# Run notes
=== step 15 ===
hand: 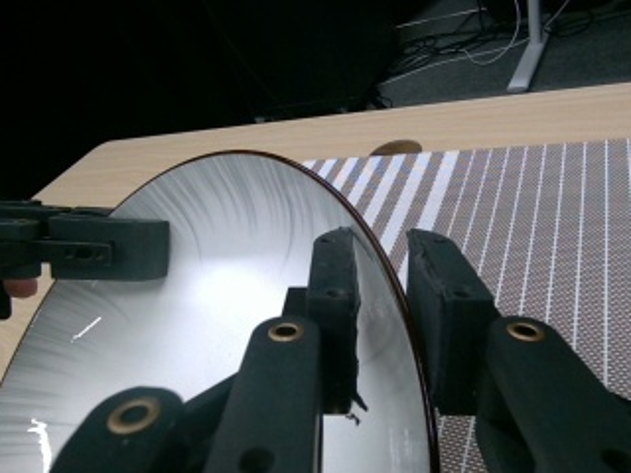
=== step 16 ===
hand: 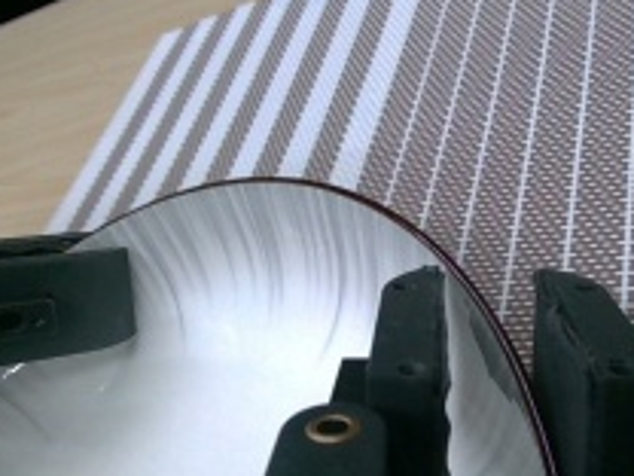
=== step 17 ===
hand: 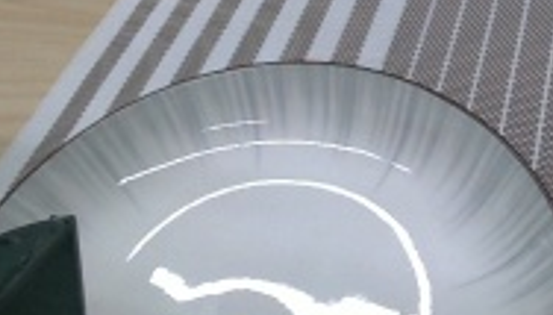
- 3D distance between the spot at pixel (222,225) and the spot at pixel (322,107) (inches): 2.1
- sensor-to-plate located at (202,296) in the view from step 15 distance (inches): 6.7
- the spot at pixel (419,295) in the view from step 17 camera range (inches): 7.2
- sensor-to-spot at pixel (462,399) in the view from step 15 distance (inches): 3.0
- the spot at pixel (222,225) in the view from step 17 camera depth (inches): 8.7
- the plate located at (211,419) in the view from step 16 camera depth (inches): 6.4
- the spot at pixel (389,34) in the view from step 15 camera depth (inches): 79.7
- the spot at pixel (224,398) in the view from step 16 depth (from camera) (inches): 6.5
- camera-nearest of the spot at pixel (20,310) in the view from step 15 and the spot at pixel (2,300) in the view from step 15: spot at pixel (2,300) in the view from step 15
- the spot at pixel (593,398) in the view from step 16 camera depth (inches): 2.7
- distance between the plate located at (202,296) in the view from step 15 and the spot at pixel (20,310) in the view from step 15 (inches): 13.3
